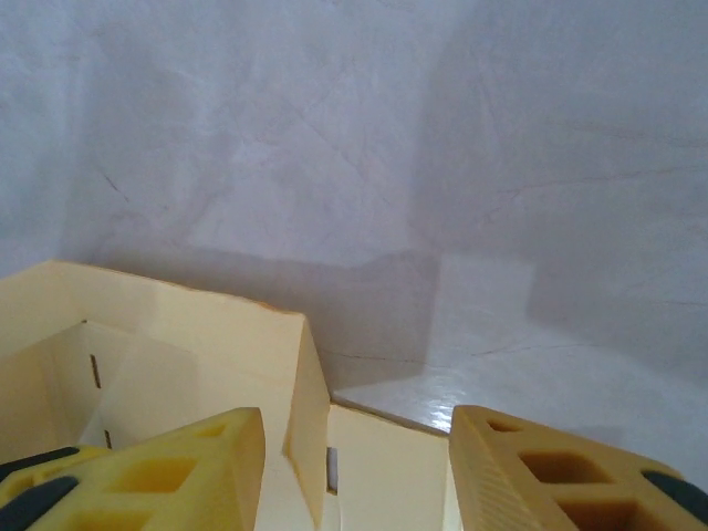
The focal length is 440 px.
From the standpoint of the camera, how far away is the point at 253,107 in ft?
0.456

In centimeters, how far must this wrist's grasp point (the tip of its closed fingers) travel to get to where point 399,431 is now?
5.1

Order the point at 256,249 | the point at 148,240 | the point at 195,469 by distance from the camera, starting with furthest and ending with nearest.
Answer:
the point at 148,240 → the point at 256,249 → the point at 195,469

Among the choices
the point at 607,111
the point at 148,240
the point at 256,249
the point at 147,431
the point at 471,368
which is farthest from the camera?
the point at 147,431

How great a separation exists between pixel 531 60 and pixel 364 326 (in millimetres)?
85

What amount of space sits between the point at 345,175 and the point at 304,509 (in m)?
0.115

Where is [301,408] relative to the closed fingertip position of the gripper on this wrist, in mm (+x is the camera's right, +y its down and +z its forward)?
(-16, 8, 38)

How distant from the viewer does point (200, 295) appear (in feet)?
0.521

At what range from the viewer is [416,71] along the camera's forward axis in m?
0.111

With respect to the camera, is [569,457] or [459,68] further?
[459,68]

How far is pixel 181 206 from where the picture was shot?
16.6 cm

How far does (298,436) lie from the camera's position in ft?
0.428

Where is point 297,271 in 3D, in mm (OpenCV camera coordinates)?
(-17, 1, 145)

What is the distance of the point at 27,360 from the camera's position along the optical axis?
239mm

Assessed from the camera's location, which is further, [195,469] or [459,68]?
[459,68]

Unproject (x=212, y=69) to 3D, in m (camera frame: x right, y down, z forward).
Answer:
(-0.045, -0.066, 0.144)

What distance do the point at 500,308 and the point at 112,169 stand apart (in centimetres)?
16.5

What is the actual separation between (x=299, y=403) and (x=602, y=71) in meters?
0.114

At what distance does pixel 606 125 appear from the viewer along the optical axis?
0.093 metres

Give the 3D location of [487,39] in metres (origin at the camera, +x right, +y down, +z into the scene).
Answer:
(0.032, -0.053, 0.101)

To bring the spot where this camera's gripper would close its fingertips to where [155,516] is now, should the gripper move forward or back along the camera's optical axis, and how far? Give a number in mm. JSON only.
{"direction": "back", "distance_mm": 37}

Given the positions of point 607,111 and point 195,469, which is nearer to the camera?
point 195,469

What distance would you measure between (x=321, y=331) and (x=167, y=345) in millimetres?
79

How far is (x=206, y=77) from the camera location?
14.6cm

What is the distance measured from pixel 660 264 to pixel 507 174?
0.127ft

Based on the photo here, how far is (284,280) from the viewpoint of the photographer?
149 mm

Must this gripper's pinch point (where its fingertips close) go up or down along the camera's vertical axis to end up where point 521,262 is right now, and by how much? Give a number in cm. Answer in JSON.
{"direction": "up", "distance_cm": 3.6}
